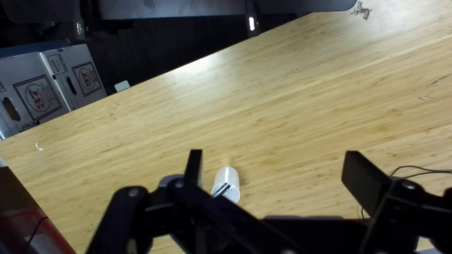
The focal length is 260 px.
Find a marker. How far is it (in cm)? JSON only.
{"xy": [222, 189], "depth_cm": 64.6}
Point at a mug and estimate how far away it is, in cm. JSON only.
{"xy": [233, 177], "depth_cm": 67.0}
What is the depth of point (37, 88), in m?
1.009
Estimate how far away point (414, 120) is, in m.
0.642
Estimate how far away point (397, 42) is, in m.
0.571
